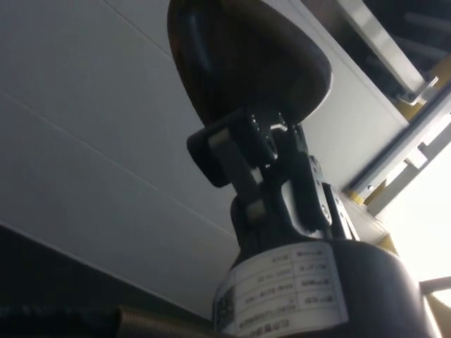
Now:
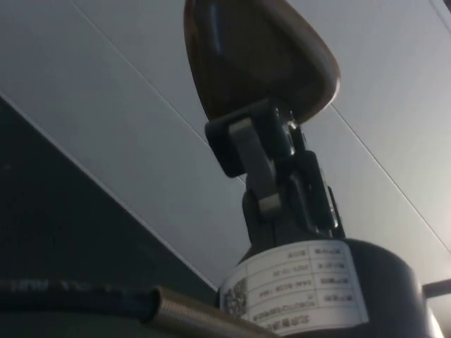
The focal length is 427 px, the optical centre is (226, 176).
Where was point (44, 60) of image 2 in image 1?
out of view
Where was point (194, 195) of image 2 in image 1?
[104, 207]
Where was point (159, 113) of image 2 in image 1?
[47, 135]
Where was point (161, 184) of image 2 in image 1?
[66, 205]
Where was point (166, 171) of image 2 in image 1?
[69, 191]
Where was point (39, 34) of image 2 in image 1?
out of view
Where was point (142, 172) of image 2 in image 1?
[43, 199]
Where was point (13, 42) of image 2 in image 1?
out of view
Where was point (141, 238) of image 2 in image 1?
[60, 264]
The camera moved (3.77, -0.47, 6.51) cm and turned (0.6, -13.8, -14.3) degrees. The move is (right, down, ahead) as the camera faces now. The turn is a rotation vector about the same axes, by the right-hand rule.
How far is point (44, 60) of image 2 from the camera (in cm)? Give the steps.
Same point in image 1: out of view, so can't triangulate
Depth ≈ 133.8 cm
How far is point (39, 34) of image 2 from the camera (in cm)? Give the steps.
Same point in image 1: out of view, so can't triangulate
Depth ≈ 129.8 cm
